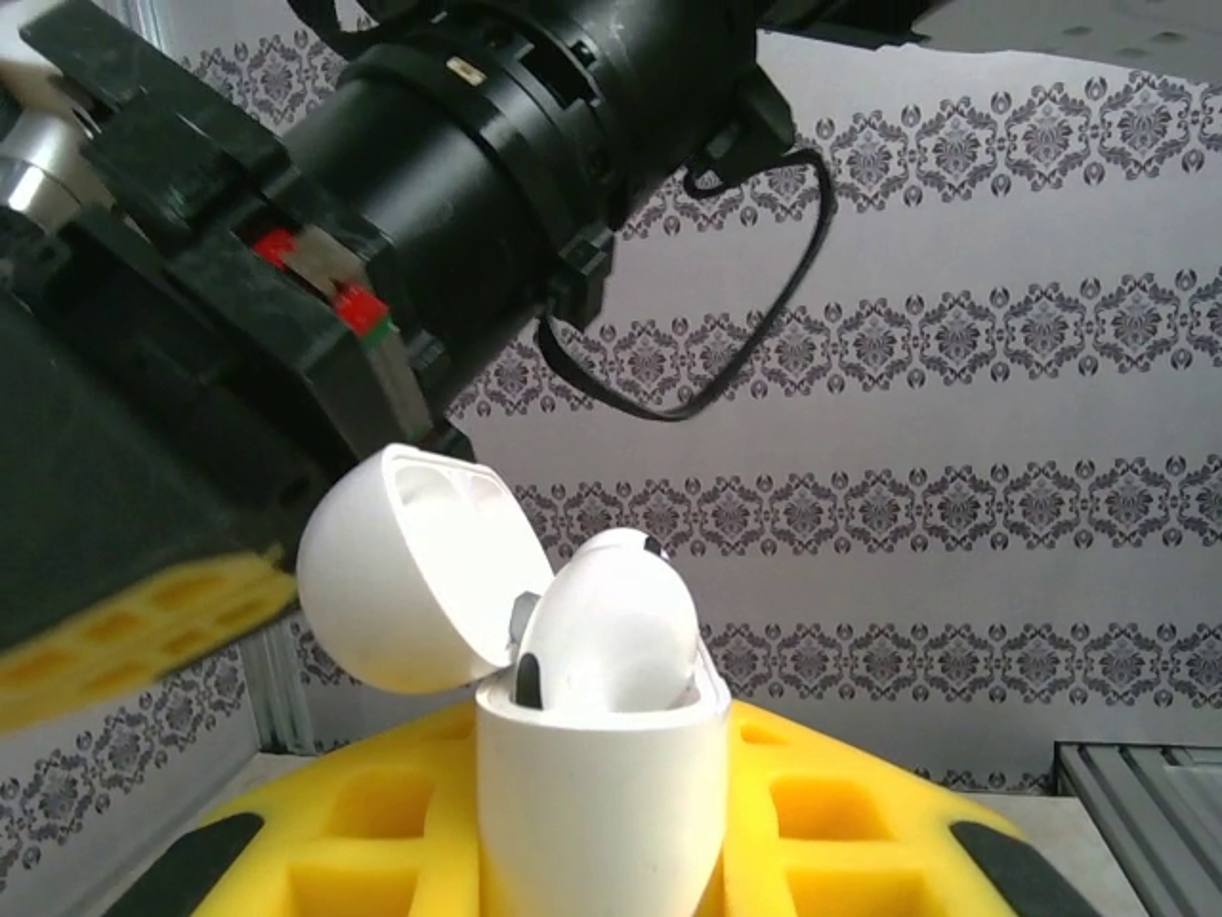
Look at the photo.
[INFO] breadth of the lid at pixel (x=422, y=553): 0.021 m.
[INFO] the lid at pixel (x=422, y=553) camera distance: 0.064 m.
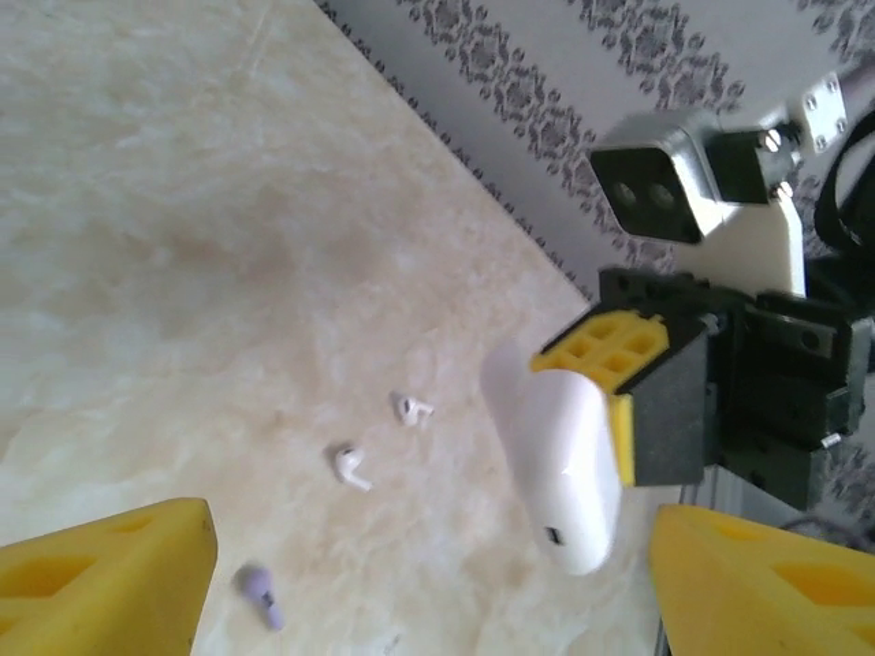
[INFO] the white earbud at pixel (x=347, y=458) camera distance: 0.347 m.
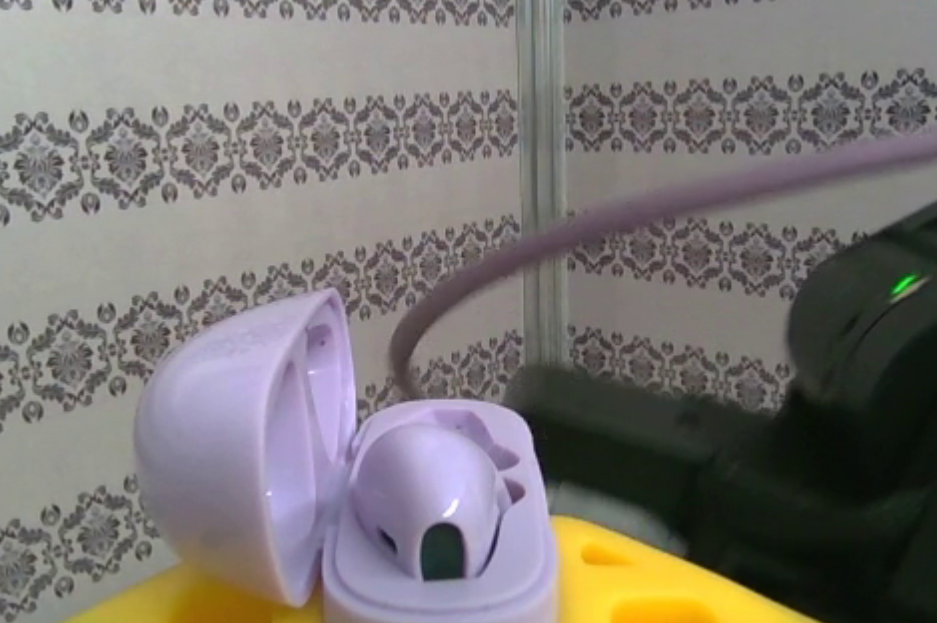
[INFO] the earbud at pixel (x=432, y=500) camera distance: 0.062 m.
